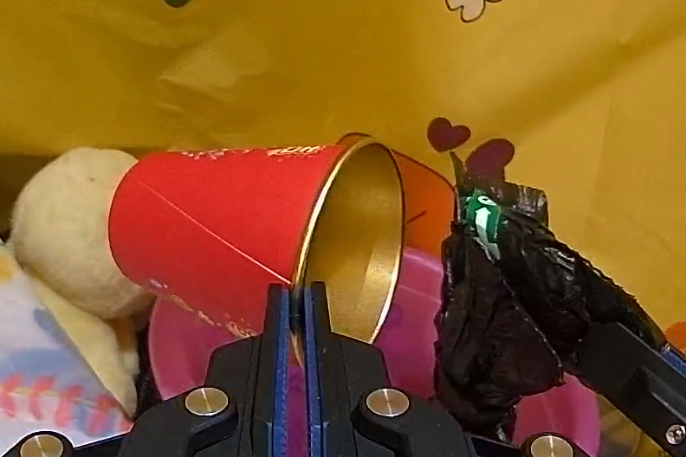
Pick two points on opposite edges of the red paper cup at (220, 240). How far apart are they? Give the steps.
Actual span: about 10.2 cm
Endpoints: (109, 240), (402, 240)
Apparent span = 402 - 109 = 293 px
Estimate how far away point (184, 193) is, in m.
0.15
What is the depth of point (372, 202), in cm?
18.0
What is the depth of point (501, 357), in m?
0.14
